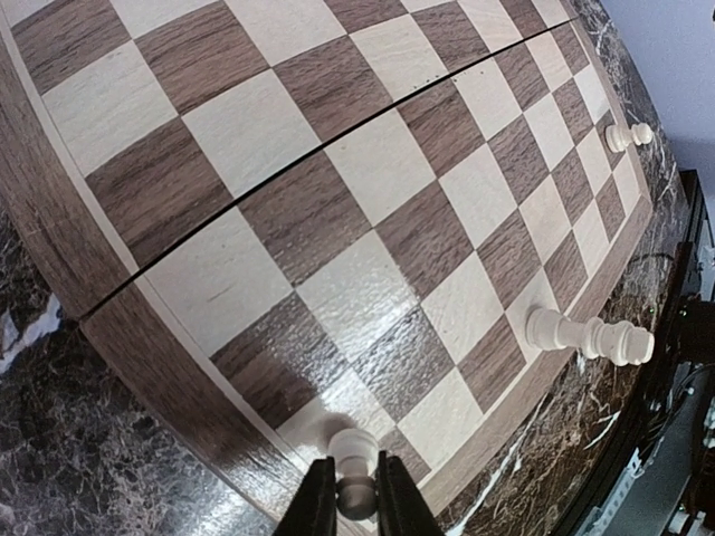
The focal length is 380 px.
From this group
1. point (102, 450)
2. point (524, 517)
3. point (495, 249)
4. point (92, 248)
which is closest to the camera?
point (92, 248)

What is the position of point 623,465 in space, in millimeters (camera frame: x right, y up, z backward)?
(263, -186, -267)

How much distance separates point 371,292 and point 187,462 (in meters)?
0.090

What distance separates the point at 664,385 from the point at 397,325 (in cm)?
33.2

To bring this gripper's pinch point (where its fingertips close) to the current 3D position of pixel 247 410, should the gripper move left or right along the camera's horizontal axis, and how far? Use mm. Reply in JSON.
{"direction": "left", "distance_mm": 31}

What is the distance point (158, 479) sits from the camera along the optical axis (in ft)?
0.371

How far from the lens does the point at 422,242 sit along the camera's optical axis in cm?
12.4

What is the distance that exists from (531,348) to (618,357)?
0.045 meters

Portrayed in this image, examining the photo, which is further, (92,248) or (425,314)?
(425,314)

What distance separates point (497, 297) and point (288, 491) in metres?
0.103

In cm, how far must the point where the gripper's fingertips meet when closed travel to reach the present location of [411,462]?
4.4

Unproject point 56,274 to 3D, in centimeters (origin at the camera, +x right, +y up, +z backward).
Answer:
(-7.5, -0.1, -7.9)

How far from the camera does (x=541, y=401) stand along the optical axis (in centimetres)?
19.5

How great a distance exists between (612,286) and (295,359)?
18.3 cm

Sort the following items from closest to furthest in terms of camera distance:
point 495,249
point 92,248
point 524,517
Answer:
point 92,248
point 495,249
point 524,517

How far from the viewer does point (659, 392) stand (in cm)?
26.4

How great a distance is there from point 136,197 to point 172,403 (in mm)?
56

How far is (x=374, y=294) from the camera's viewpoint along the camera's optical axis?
11.8 cm

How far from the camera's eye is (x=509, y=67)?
0.142 m

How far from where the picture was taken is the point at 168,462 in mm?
115

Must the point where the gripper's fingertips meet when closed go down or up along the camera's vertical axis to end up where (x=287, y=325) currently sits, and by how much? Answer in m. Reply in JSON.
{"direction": "up", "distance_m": 0.038}

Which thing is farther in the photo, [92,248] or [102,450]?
[102,450]

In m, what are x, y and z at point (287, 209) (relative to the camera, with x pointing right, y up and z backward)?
(-0.017, 0.017, -0.105)

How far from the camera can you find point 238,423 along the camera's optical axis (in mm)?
101

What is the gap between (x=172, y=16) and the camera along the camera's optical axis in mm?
88

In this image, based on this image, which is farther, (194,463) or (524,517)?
(524,517)

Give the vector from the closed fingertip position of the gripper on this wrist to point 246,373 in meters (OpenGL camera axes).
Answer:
(-0.031, 0.025, -0.009)
